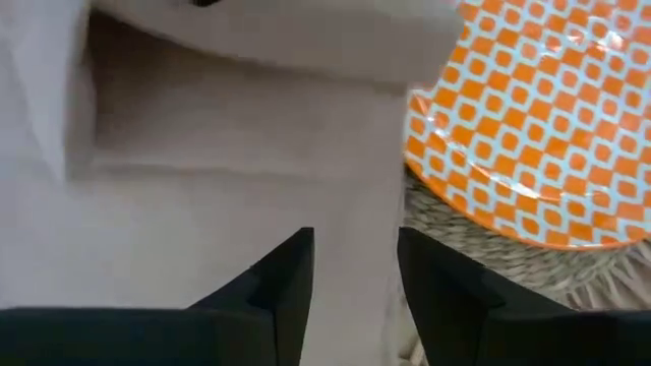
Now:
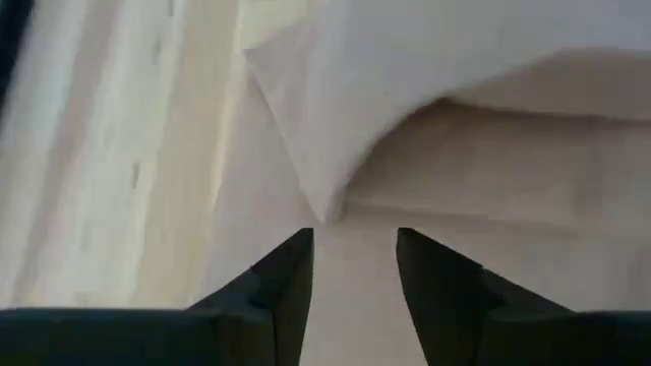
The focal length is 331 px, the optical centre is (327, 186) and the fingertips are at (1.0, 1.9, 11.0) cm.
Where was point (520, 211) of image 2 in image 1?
[259, 165]
